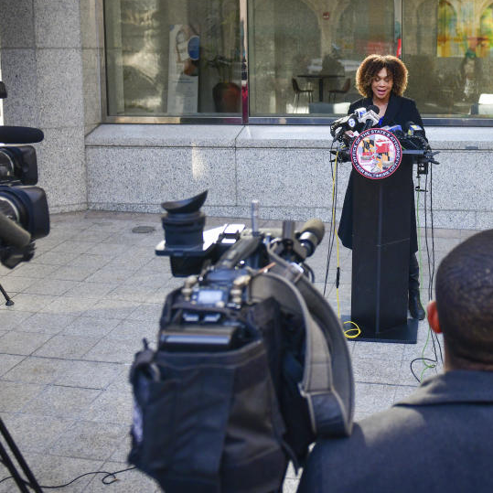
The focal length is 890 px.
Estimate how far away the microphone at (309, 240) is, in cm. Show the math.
Edges: (324, 225), (305, 257)
Real size parallel to the image plane ~ 9.9 cm
Size in pixels = sqrt((324 - 305)**2 + (257 - 225)**2) = 37 px
Distance from the camera = focal length * real size / size in pixels = 890 * 9.9 / 37 = 238.1 cm
